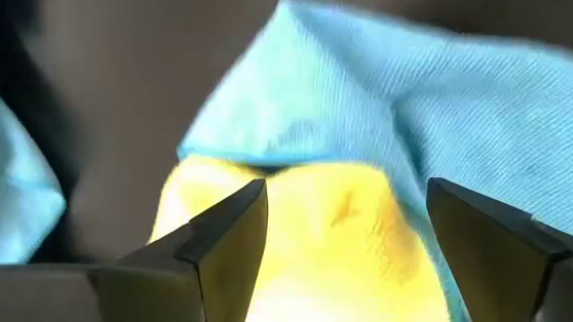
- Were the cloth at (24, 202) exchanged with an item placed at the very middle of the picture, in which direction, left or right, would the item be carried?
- Left.
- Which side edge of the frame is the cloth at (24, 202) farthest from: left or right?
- Right.
